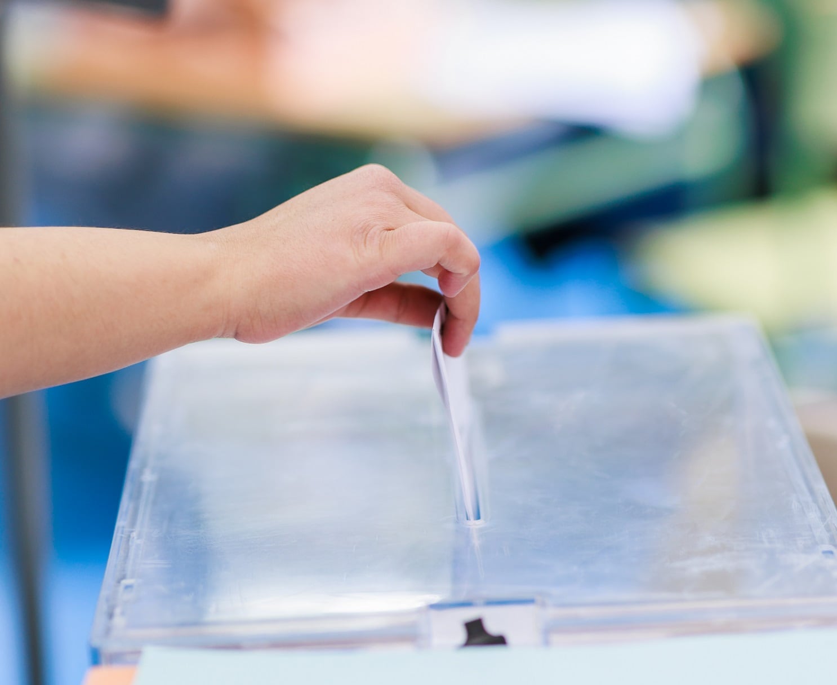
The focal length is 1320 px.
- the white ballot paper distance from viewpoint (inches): 28.9
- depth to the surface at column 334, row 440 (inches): 31.4
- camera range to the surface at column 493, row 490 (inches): 28.8
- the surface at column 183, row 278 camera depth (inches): 27.7
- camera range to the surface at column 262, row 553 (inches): 26.8
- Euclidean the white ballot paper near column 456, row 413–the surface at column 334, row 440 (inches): 3.9
